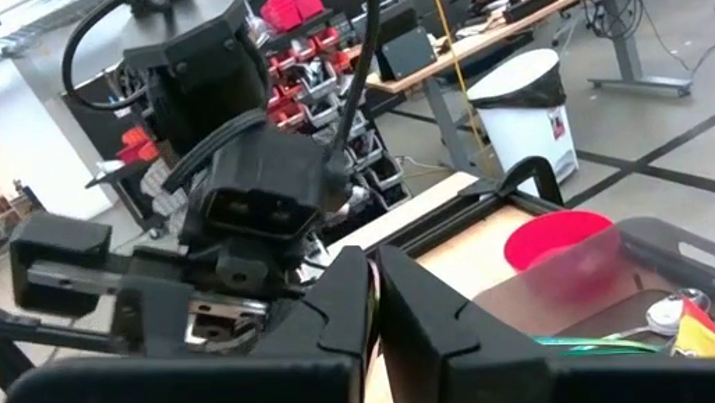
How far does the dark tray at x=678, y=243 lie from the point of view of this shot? 0.4m
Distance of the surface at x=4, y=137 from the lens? 4.5m
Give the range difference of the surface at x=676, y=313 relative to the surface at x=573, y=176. -1.9m
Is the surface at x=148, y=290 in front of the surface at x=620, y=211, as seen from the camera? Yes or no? Yes
